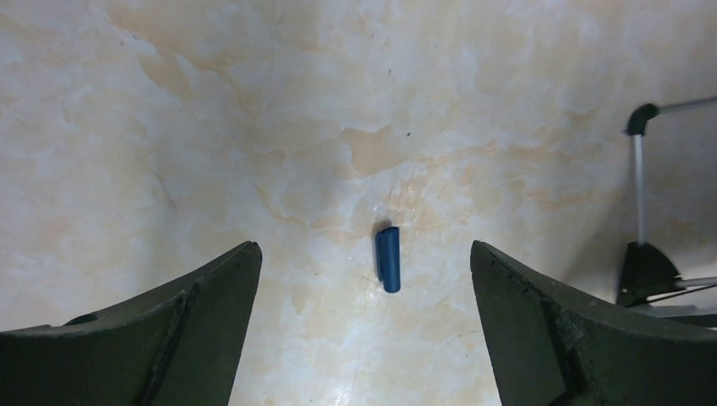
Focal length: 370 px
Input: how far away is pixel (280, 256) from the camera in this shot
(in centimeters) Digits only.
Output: 21.7
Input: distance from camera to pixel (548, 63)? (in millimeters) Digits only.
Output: 232
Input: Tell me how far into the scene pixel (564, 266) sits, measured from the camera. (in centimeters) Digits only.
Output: 27.5
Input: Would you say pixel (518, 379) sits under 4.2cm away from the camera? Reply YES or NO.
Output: NO
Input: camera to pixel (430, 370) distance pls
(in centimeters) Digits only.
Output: 26.6
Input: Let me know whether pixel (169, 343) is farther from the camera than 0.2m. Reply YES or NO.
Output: NO
